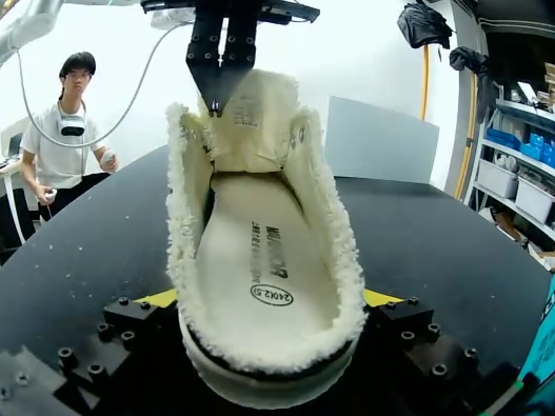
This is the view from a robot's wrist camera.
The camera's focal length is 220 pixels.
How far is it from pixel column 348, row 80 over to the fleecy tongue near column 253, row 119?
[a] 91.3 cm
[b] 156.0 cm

b

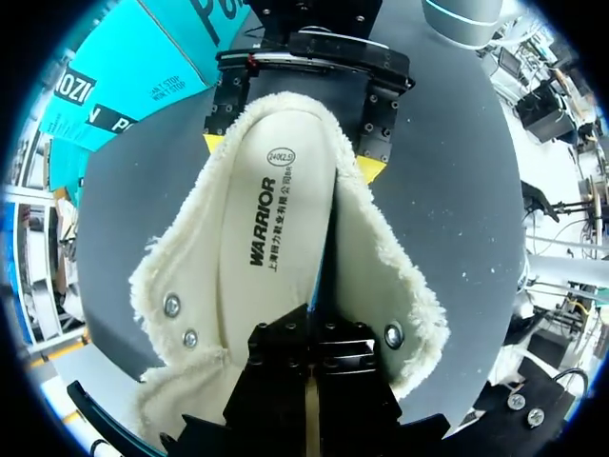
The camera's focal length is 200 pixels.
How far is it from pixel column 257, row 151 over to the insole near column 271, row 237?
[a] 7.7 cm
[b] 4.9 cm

b

